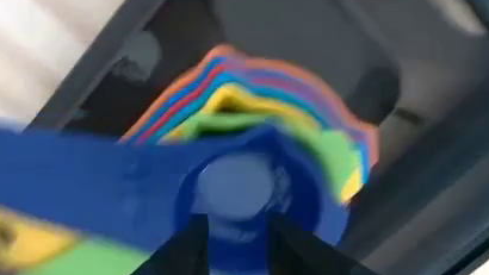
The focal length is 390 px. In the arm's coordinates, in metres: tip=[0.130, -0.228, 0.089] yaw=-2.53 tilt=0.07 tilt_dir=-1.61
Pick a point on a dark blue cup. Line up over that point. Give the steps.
Dark blue cup: at (185, 188)
Going straight down, the gripper lands at: (232, 196)
Error right in the picture ~ -0.016 m
Error up in the picture ~ 0.004 m
Picture right, in the arm's axes = (cos(yaw), sin(yaw)) = (cos(-2.53), sin(-2.53)) = (-0.819, -0.574)
Picture up, in the arm's axes = (-sin(yaw), cos(yaw)) = (0.574, -0.819)
Move = error right * picture right + error up * picture up = -0.016 * (-0.819, -0.574) + 0.004 * (0.574, -0.819) = (0.015, 0.006) m
New position = tip + move = (0.130, -0.228) + (0.015, 0.006) = (0.145, -0.222) m
Length of the move = sqrt(0.015**2 + 0.006**2) = 0.016 m
Lined up before moving (within 0.02 m)? 0.016 < 0.02, so yes
